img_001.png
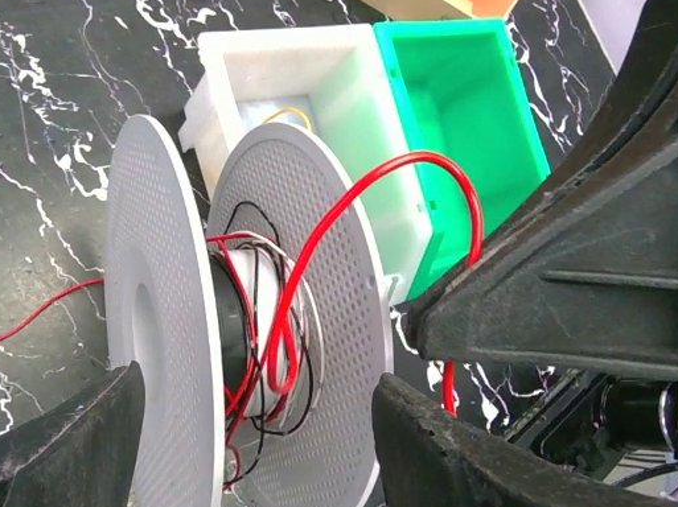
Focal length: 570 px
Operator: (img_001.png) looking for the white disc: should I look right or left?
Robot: Left.
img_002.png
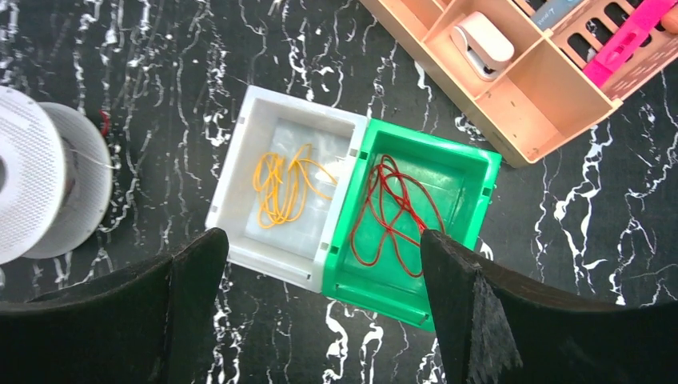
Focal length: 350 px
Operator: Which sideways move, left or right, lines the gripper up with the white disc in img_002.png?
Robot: Left.
